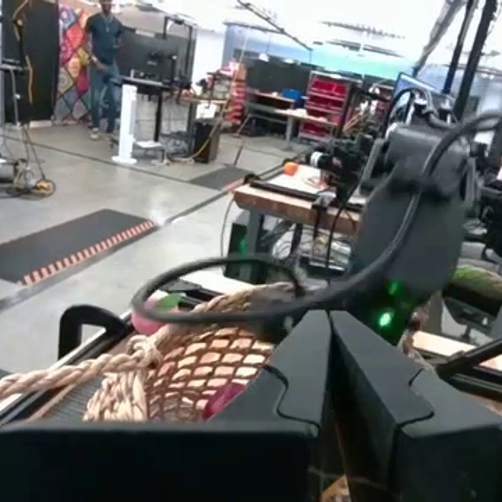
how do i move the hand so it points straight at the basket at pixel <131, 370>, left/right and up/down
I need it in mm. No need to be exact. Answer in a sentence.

Relative to where the gripper currently aims, the basket at pixel <131, 370> lies 118 mm to the left and 118 mm down.

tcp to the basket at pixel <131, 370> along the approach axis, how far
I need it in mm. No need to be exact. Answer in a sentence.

Ignoring sideways offset, the basket at pixel <131, 370> is ahead of the fingertips along the gripper's axis by 157 mm.

